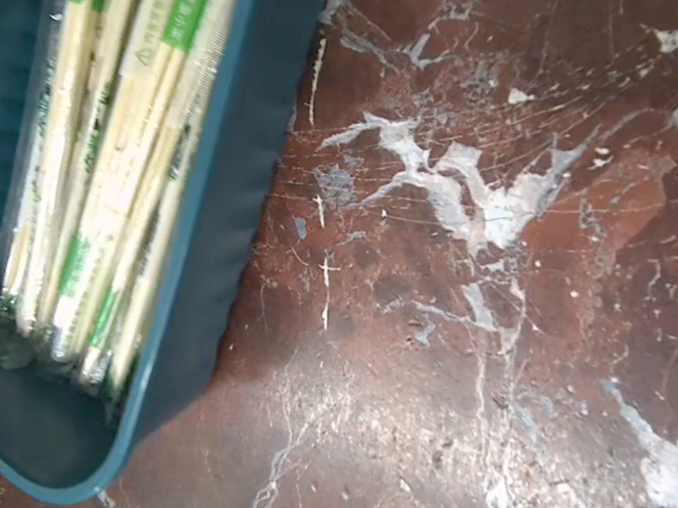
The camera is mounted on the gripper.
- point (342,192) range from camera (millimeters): 235
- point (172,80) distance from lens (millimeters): 240
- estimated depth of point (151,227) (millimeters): 257
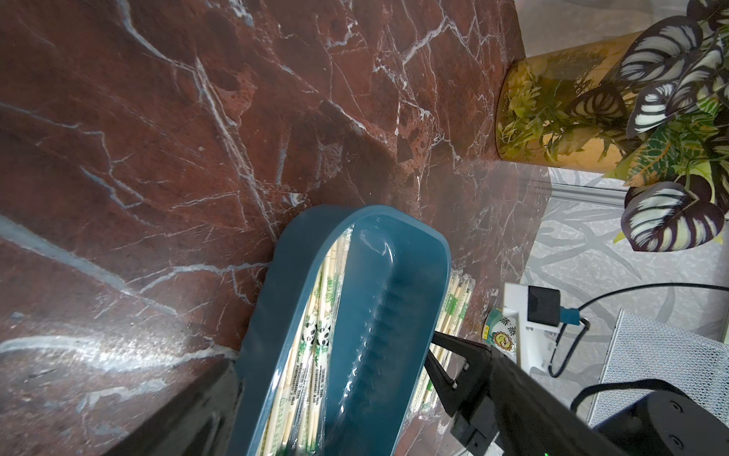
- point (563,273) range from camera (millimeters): 718
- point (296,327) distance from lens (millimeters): 131
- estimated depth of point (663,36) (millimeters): 215
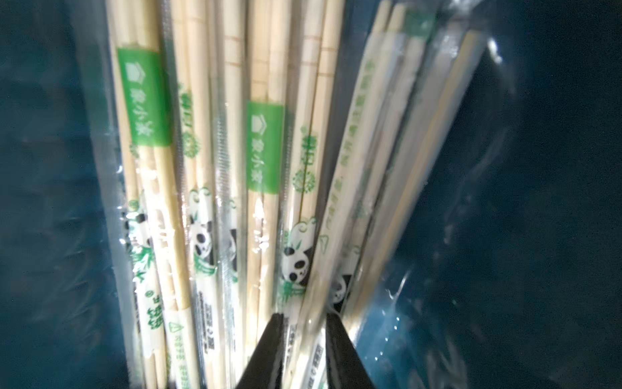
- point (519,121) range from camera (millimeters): 67
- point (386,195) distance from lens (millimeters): 79
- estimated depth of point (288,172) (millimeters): 76
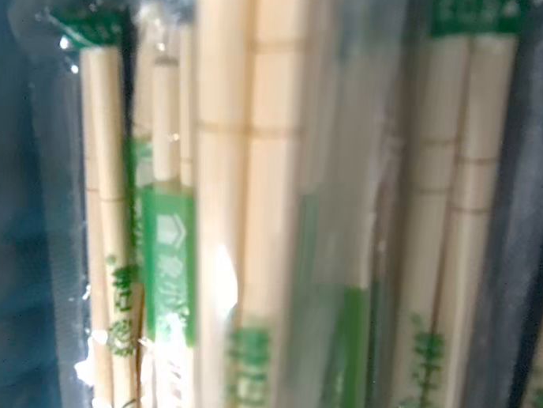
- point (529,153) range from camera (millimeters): 77
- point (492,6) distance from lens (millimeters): 73
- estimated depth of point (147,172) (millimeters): 89
